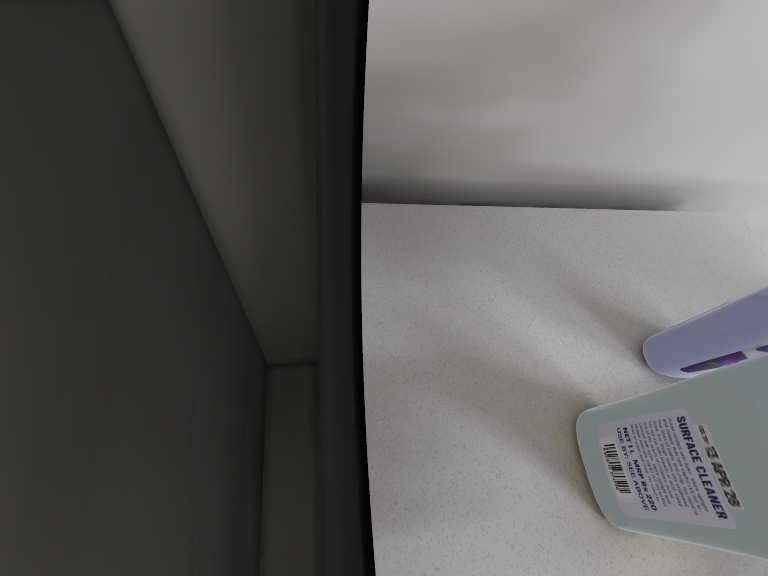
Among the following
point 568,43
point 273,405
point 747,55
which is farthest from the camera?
point 273,405

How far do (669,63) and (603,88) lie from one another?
0.061 meters

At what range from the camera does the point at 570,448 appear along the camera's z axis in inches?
15.16

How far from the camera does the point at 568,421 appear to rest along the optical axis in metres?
0.397

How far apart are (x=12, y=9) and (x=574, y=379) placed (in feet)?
1.698

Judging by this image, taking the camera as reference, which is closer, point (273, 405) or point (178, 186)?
point (178, 186)

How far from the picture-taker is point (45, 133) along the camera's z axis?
0.760 ft

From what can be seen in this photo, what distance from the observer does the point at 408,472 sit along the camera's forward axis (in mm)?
353

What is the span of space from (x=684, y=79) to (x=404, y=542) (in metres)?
0.541

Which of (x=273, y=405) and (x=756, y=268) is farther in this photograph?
(x=273, y=405)

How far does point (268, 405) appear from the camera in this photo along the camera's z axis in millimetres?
1216

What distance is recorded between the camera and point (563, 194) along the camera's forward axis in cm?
58.1

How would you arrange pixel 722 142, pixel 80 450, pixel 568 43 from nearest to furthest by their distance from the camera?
pixel 80 450 → pixel 568 43 → pixel 722 142

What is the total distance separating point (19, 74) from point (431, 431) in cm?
38.7

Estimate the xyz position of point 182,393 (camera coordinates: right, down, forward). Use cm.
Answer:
(-23.9, 12.5, 46.2)

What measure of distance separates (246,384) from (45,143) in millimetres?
724

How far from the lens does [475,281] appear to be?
454 millimetres

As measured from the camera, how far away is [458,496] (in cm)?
35.1

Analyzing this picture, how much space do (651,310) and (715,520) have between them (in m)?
0.276

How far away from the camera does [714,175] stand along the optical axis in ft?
1.873

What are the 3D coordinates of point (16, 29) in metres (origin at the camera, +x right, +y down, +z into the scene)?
(-0.198, -0.140, 0.210)

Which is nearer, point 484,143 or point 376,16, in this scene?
point 376,16

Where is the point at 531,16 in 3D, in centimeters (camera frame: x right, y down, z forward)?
(13.0, -24.0, 34.3)
